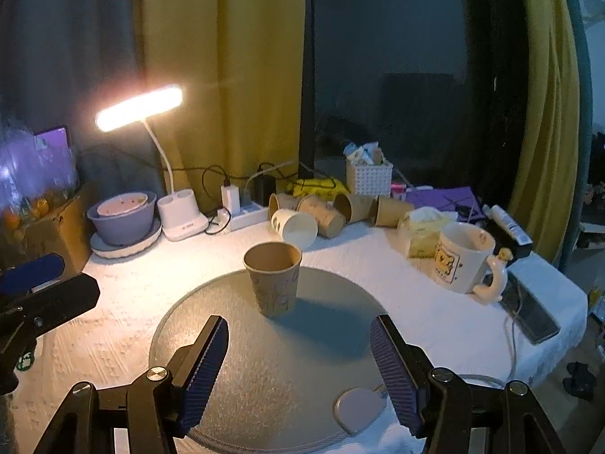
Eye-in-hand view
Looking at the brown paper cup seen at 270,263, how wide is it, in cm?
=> 6.0 cm
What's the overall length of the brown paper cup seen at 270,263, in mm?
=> 94 mm
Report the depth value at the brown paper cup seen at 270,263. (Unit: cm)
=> 37.4 cm
